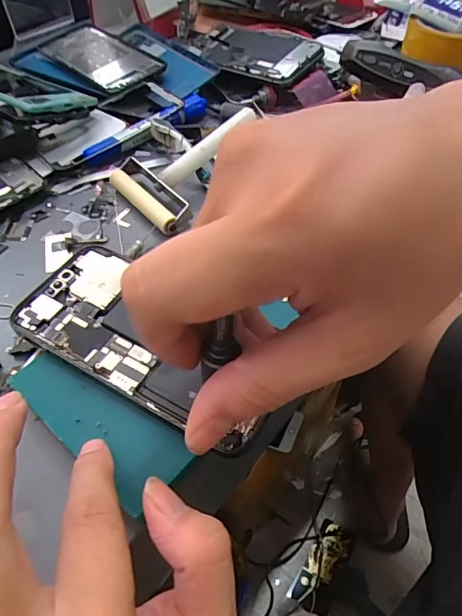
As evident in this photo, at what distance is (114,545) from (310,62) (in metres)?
0.437

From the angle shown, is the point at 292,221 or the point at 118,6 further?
the point at 118,6

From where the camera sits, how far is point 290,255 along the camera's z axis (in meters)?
0.109

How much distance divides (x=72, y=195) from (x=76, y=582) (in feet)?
0.987

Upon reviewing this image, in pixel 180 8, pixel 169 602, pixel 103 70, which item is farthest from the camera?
pixel 180 8

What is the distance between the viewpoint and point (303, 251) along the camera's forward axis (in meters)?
0.108

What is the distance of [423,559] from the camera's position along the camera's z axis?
0.809 m

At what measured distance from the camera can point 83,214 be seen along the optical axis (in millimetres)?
350

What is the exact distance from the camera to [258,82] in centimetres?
43.3

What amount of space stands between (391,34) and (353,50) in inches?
4.84

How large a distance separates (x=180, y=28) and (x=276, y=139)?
1.737 feet

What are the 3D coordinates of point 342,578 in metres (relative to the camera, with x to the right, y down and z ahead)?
(0.198, 0.480, 0.774)

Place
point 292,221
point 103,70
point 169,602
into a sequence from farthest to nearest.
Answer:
point 103,70 → point 169,602 → point 292,221

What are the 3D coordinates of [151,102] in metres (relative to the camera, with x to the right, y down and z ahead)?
(-0.079, -0.206, 0.438)

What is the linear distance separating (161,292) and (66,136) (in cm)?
35.0

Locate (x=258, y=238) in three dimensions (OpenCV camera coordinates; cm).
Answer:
(0.7, -1.7, 10.9)

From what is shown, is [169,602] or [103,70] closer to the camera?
[169,602]

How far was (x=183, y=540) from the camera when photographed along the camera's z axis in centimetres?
15.9

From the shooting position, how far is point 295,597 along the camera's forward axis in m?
0.791

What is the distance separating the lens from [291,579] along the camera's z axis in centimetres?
80.1

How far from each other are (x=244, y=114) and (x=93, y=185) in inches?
5.52

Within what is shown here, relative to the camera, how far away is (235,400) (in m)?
0.147

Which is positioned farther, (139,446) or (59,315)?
(59,315)
